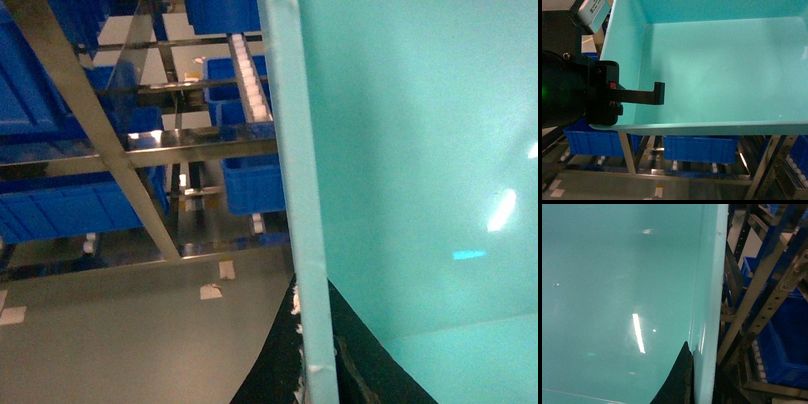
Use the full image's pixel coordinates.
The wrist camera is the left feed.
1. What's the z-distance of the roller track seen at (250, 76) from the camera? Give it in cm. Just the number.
65.2
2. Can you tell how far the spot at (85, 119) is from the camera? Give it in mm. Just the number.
393
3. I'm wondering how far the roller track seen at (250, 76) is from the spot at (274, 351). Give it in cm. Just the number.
65.0
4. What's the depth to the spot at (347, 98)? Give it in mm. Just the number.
139
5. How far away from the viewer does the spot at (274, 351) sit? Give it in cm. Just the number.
6.9
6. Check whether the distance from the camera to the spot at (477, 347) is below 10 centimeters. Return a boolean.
False
